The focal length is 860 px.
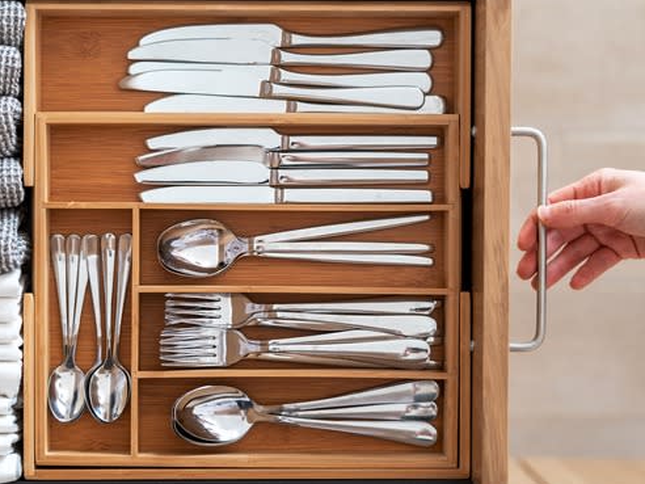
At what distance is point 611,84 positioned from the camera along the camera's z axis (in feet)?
4.12

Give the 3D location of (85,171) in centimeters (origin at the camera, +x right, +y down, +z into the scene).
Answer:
(-25, -7, 89)

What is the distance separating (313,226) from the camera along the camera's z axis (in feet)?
2.97

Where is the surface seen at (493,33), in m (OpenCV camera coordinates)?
(0.16, -0.19, 0.81)

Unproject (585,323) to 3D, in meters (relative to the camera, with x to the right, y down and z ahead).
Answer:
(0.38, 0.12, 1.27)

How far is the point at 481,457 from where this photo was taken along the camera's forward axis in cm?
83

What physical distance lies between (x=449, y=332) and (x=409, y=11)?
12.9 inches

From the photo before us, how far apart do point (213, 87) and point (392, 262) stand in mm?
260

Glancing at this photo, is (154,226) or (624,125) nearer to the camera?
(154,226)

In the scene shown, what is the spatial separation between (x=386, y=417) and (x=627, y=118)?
2.07ft

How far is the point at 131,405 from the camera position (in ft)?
2.78

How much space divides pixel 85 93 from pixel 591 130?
73cm

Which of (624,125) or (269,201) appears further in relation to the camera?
(624,125)

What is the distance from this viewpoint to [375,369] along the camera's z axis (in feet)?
2.93

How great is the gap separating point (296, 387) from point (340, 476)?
0.10 metres

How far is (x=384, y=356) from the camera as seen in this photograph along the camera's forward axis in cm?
89

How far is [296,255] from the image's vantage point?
0.90 meters

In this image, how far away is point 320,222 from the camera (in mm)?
908

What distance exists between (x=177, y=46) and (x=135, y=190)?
0.16m

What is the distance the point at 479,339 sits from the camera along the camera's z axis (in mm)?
848

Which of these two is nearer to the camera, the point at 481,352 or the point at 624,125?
the point at 481,352
